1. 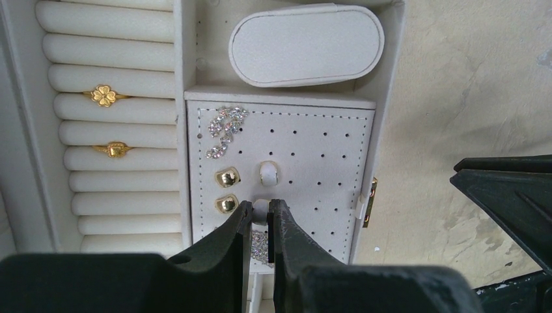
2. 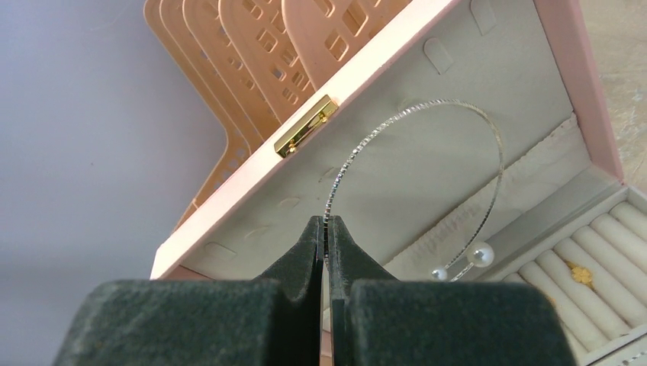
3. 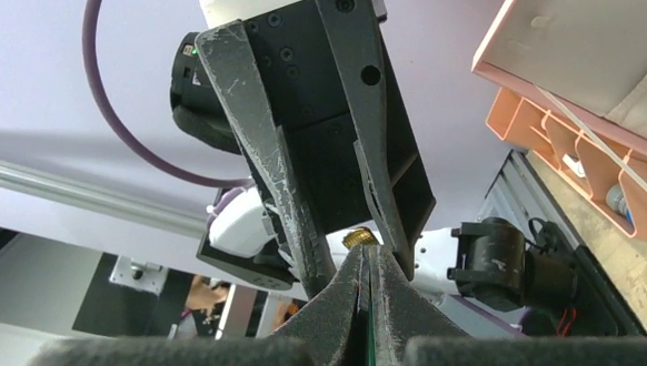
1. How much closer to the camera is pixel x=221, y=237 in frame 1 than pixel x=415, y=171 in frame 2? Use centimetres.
9.3 cm
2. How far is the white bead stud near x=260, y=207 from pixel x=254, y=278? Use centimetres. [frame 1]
around 6.2 cm
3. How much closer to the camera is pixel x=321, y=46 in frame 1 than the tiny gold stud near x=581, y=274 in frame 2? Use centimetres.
7.9 cm
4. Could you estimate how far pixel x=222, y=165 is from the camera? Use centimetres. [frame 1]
around 14.9 cm
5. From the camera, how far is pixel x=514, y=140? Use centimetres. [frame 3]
around 62.3 cm
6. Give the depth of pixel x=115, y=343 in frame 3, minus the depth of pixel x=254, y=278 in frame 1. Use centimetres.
-14.4 cm
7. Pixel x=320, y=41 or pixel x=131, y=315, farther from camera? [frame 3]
pixel x=131, y=315
